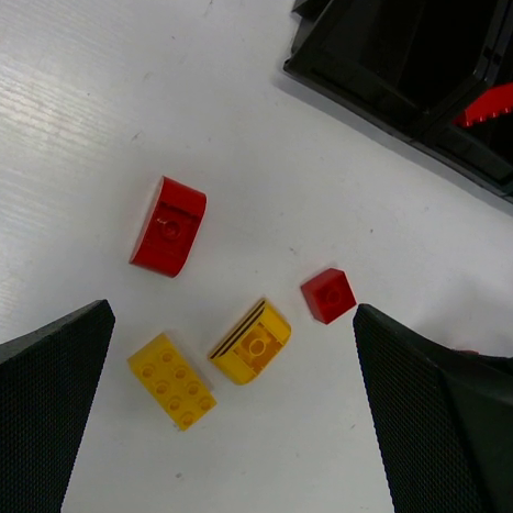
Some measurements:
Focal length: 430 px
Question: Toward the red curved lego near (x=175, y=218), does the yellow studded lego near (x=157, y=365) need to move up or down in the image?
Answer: Up

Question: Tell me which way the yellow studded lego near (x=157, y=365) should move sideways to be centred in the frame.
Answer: Right

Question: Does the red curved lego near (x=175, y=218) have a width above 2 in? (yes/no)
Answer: No

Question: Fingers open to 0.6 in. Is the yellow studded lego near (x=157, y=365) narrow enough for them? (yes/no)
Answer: No

